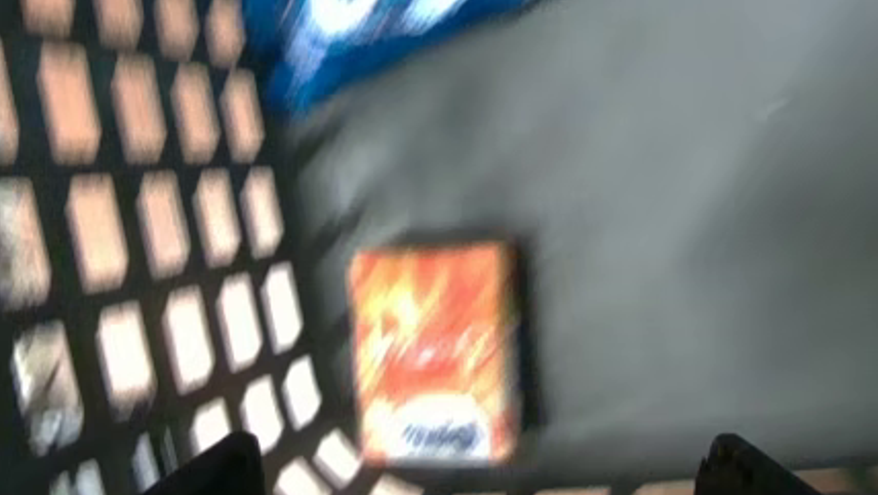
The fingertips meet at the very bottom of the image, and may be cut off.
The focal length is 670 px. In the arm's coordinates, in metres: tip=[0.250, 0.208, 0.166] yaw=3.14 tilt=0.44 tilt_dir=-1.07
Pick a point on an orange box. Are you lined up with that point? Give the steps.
Orange box: at (433, 292)
Spot straight below the gripper: (566, 300)
Offset right in the image ≈ -0.044 m
Offset up in the image ≈ 0.004 m
Image right, in the arm's axes = (cos(yaw), sin(yaw)) = (cos(3.14), sin(3.14)) = (-1.000, 0.002)
Image up, in the arm's axes = (-sin(yaw), cos(yaw)) = (-0.002, -1.000)
Move = offset right × image right + offset up × image up = -0.044 × (-1.000, 0.002) + 0.004 × (-0.002, -1.000) = (0.044, -0.004) m
Target = tip + move = (0.250, 0.208) + (0.044, -0.004) = (0.294, 0.204) m
Length of the move = √(0.044² + (-0.004)²) = 0.044 m
Lined up (within 0.02 m)? 0.044 ≥ 0.02, so no
